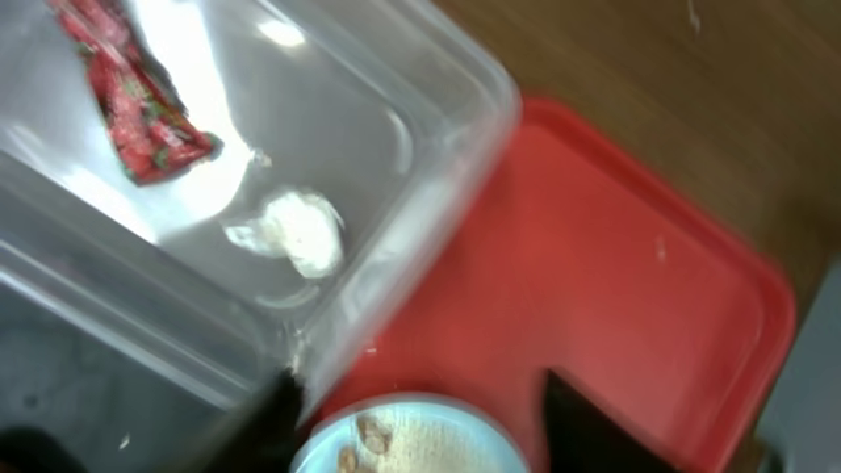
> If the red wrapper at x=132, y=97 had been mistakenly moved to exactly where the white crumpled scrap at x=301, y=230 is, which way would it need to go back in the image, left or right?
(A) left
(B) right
A
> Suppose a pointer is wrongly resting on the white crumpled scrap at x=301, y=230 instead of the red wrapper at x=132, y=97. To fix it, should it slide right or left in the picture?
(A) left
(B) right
A
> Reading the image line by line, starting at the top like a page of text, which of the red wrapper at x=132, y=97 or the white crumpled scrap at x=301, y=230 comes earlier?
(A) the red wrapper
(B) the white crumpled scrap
A
